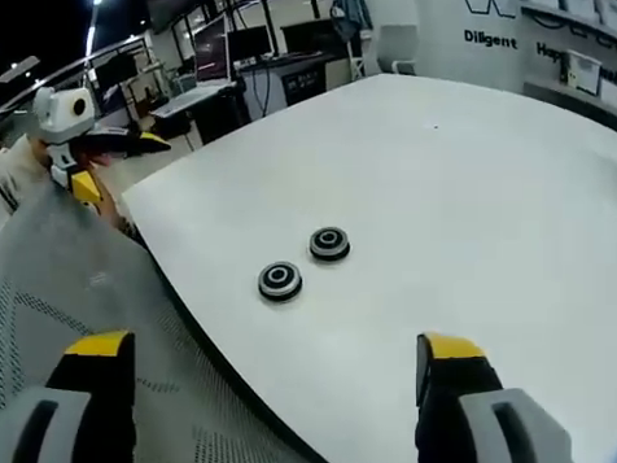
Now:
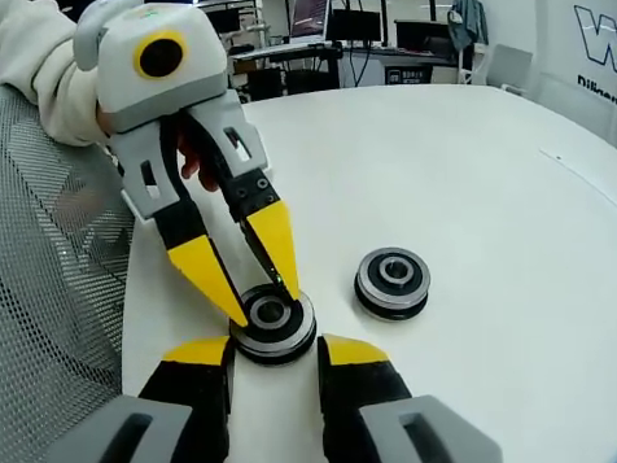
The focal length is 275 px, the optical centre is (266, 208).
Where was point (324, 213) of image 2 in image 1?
[280, 222]
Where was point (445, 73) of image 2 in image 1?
[337, 67]
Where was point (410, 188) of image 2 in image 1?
[325, 191]
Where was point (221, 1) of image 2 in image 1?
[112, 48]
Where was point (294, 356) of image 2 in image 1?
[298, 289]
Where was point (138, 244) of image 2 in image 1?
[175, 278]
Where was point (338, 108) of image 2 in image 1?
[259, 142]
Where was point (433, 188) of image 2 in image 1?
[340, 186]
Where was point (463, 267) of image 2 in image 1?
[367, 226]
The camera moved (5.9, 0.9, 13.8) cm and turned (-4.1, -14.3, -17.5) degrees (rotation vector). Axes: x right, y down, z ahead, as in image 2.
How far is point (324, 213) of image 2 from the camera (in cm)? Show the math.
Match in image 1: (280, 222)
Lens distortion: small
Corrected for the turn = (280, 222) rotated by (4.1, 14.3, 17.5) degrees = (348, 217)
Parallax in x = 348 - 324 = 24 px
Pixels from centre = 348 - 266 = 82 px
Depth = (focal length * move right - pixels from centre * move ahead) / parallax = (275 * 5.9 - 82 * 13.8) / 24 = (1622.5 - 1131.6) / 24 = 490.9 / 24 = 20.5 cm
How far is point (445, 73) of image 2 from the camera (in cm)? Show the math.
Match in image 1: (337, 67)
Lens distortion: too large to triangulate
Estimated depth ~ 176.7 cm
